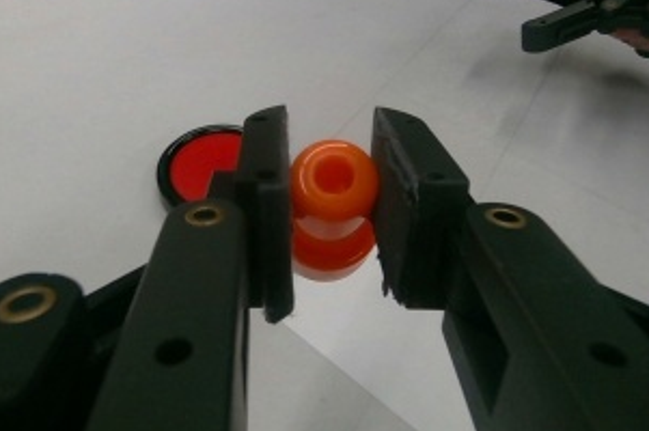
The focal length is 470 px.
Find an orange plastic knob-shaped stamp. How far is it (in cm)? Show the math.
Pixel: (333, 171)
Endpoints: (335, 141), (335, 279)
Size in pixels = 279 − 141 = 138 px
Actual size ≈ 3.2 cm
Distance = focal length × actual size / size in pixels = 470 × 3.2 / 138 = 10.9 cm
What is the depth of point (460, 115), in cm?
31.9
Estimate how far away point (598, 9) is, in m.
0.276
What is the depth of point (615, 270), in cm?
25.0
